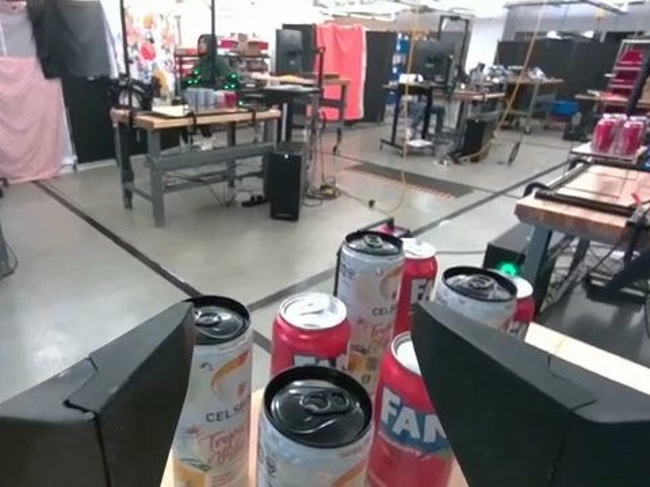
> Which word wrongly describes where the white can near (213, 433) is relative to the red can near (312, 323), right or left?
Right
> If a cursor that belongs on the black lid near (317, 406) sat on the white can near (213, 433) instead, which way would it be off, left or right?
Left
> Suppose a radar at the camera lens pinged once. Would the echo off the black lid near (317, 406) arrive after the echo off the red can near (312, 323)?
No
